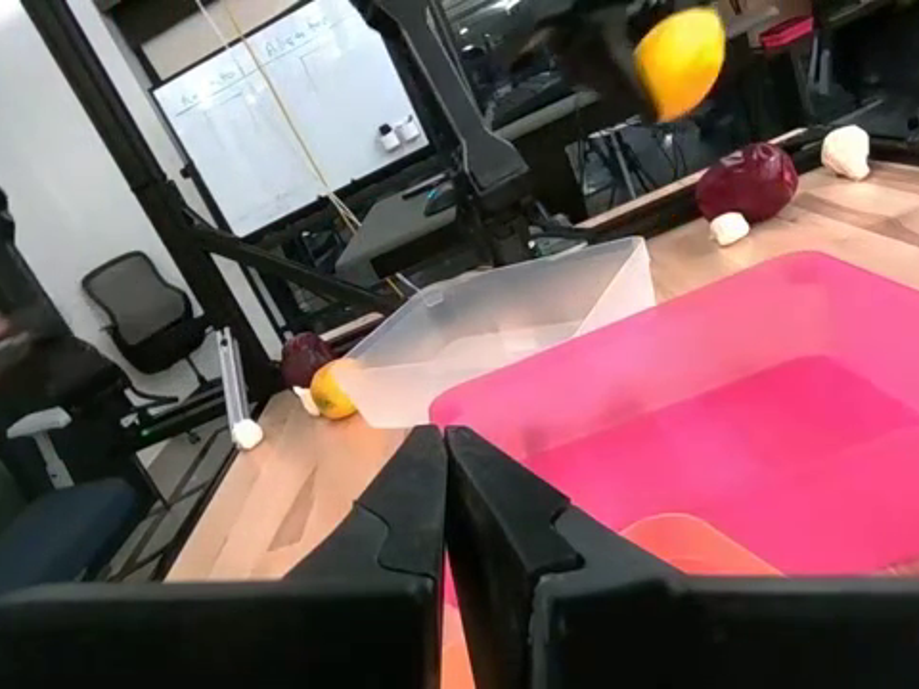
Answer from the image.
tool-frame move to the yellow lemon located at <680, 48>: Right 17 cm, then up 9 cm, then forward 32 cm
